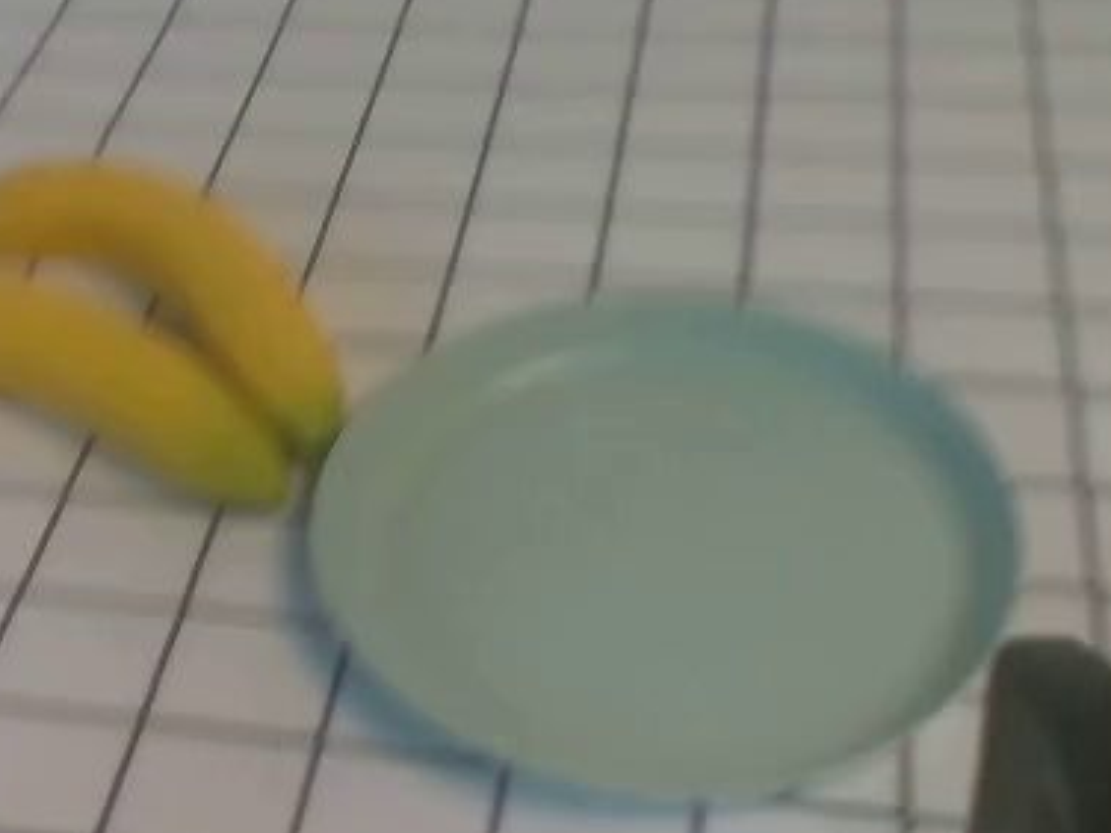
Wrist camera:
Between the blue-green plate at (x=666, y=550) and the banana at (x=122, y=214), what's the distance?

Around 8.8 inches.

Can the hand, opened 4 inches, get around the blue-green plate at (x=666, y=550)?

no

From the camera, how far is the banana at (x=122, y=214)?

Roughly 23.9 inches from the viewpoint.

